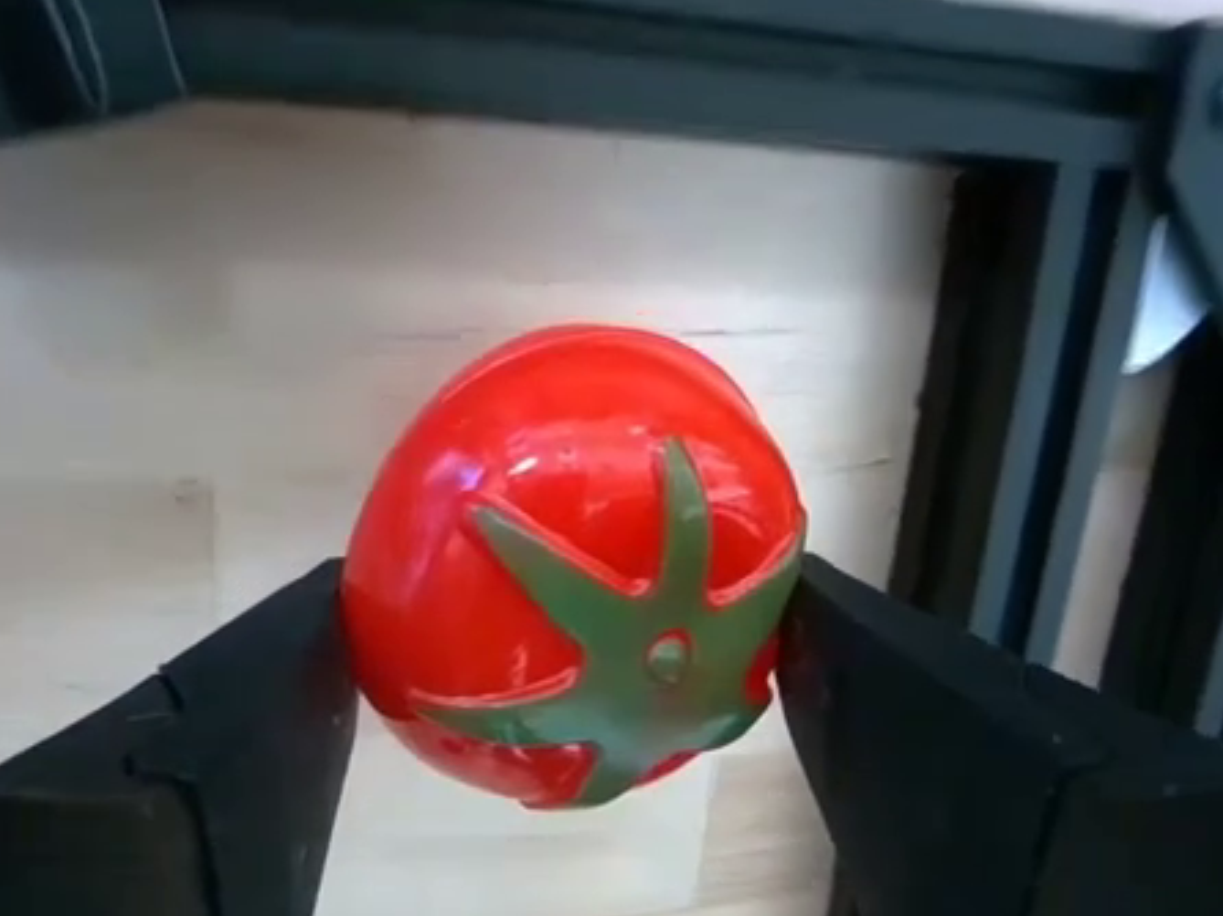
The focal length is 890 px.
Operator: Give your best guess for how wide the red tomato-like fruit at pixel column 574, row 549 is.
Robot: About 4.4 cm.
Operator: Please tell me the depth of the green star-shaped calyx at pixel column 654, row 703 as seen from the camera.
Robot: The camera is 8.9 cm from the green star-shaped calyx at pixel column 654, row 703.
